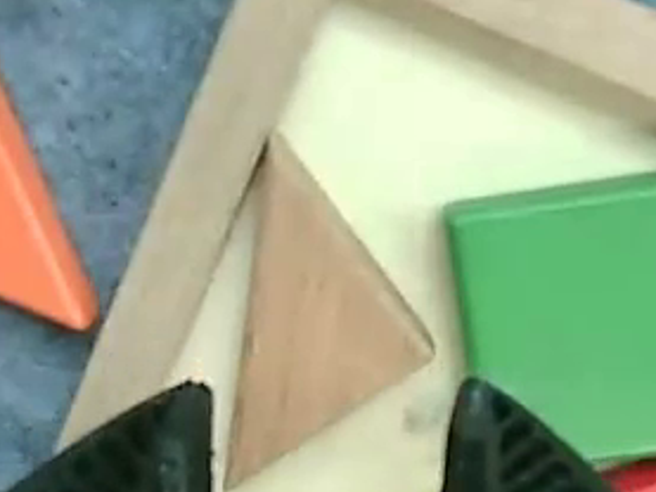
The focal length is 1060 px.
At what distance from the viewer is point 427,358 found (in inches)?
5.26

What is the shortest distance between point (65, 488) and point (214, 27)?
63 mm

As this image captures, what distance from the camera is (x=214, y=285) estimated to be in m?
0.140

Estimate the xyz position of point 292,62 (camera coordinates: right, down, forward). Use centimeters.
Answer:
(-0.4, -2.2, 12.8)

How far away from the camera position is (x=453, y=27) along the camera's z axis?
0.129 m

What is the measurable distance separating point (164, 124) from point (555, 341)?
0.057 metres

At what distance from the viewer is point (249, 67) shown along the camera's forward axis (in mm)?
128

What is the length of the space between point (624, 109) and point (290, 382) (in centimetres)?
5.3

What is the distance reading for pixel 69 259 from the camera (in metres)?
0.138

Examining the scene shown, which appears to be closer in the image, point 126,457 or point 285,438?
point 126,457

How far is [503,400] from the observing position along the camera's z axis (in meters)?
0.115

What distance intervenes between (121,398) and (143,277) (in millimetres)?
17

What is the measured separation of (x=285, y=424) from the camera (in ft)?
0.452

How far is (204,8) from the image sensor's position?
13.5cm

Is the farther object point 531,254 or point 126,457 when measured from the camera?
point 531,254

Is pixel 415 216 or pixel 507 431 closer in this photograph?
pixel 507 431

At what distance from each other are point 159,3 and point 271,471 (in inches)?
2.56

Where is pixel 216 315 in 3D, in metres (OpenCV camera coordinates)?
(-0.015, 0.009, 0.142)

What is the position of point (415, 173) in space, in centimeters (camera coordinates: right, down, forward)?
(1.1, -0.9, 13.6)

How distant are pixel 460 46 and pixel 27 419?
0.079 metres

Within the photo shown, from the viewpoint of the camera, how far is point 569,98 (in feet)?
0.436
